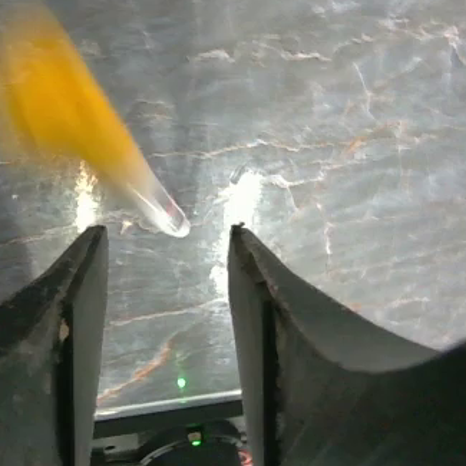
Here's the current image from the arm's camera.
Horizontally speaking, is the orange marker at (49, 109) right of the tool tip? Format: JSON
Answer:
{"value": false}
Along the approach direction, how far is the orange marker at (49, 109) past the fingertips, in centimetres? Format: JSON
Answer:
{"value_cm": 5.1}
